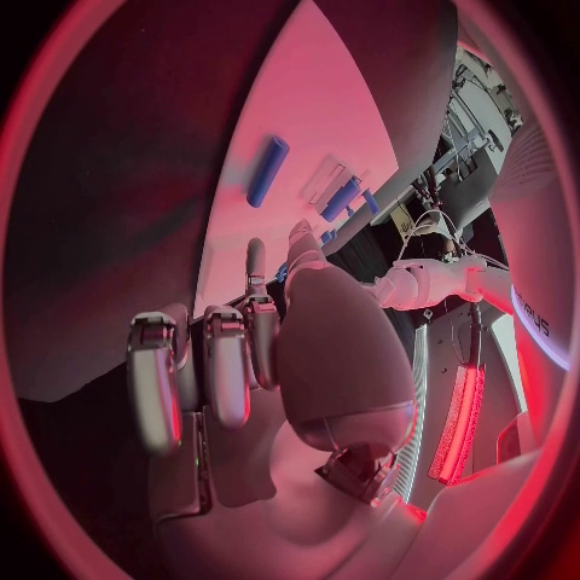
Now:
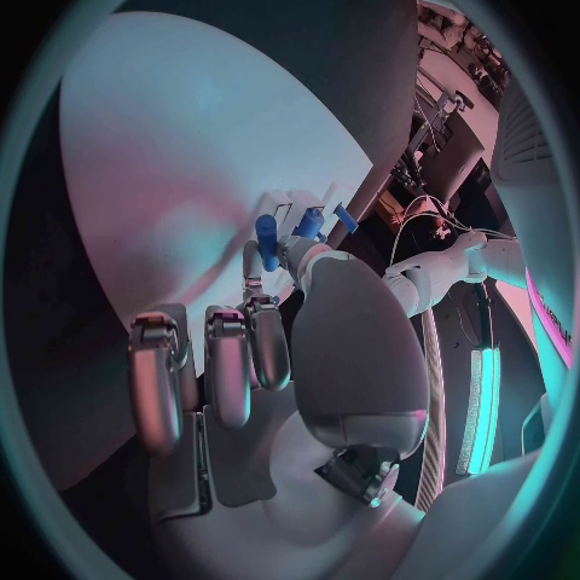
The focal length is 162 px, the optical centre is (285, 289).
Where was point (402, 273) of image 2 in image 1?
[407, 268]
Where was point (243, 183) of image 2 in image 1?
[323, 140]
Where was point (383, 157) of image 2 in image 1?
[408, 165]
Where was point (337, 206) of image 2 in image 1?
[366, 190]
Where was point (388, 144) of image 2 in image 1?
[414, 155]
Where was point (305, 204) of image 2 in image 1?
[351, 172]
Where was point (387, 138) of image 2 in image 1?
[414, 150]
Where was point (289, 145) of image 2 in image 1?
[352, 129]
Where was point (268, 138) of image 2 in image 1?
[345, 119]
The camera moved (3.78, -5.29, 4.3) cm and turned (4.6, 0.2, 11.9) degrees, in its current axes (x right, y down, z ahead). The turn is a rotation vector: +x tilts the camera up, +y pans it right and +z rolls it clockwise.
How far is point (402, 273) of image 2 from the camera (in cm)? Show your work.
Match in image 1: (407, 268)
Lens distortion: too large to triangulate
Depth ≈ 32.6 cm
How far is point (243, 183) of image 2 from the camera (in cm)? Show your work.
Match in image 1: (323, 140)
Lens distortion: too large to triangulate
Depth ≈ 8.8 cm
